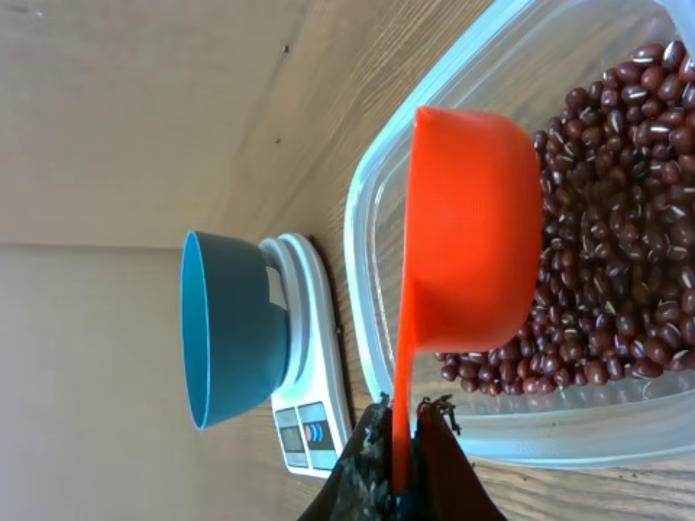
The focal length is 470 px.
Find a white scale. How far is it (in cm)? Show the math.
Location: (309, 397)
Endpoints: (283, 235), (321, 477)
Apparent size = sqrt((321 - 283)^2 + (477 - 235)^2) = 245 px
Actual size: about 21.2 cm
Depth = focal length * actual size / apparent size = 470 * 21.2 / 245 = 40.7 cm
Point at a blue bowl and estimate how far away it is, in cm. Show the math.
Location: (235, 324)
Endpoints: (234, 239), (234, 416)
Apparent size = 416 - 239 = 177 px
Actual size: about 13.9 cm
Depth = focal length * actual size / apparent size = 470 * 13.9 / 177 = 36.9 cm
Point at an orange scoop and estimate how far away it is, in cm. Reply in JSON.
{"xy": [472, 226], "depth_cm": 9.7}
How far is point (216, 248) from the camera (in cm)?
36.4
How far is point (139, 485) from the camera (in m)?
1.001
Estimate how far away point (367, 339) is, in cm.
19.3
